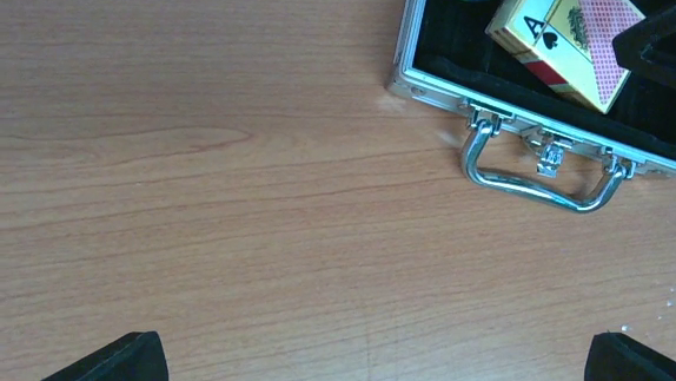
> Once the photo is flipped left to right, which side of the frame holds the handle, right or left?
left
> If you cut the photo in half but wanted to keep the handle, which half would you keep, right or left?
right
